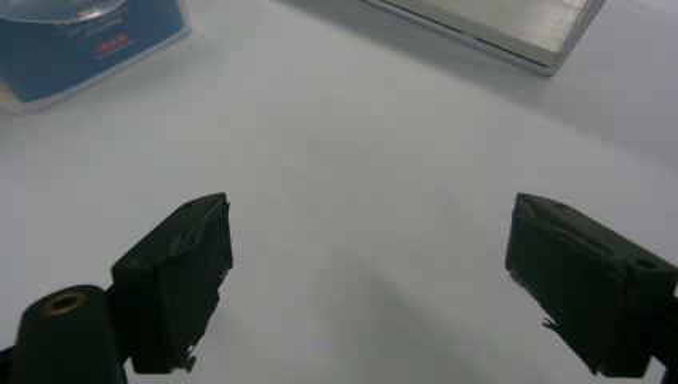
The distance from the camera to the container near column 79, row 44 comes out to 0.186 m.
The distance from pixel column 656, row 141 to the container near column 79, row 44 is 0.324 m.
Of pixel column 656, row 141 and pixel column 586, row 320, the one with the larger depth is pixel column 656, row 141.
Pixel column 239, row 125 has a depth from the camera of 0.187 m.
